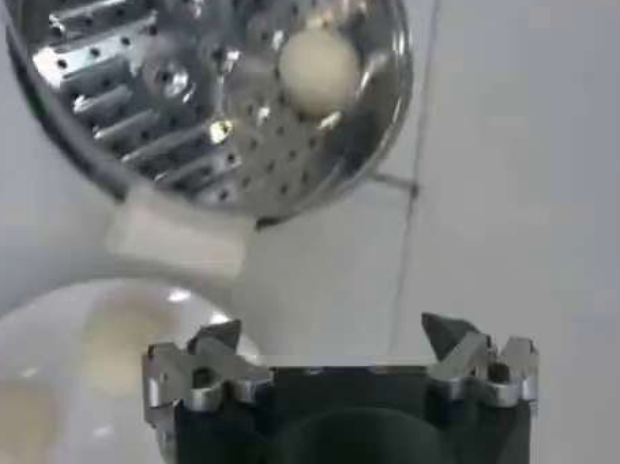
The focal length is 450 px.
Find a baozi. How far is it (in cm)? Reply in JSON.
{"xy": [318, 70], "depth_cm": 37.1}
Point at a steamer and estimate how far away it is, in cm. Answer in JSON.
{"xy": [202, 87], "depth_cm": 36.0}
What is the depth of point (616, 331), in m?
0.789
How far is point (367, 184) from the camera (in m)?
0.604
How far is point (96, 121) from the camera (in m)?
0.317
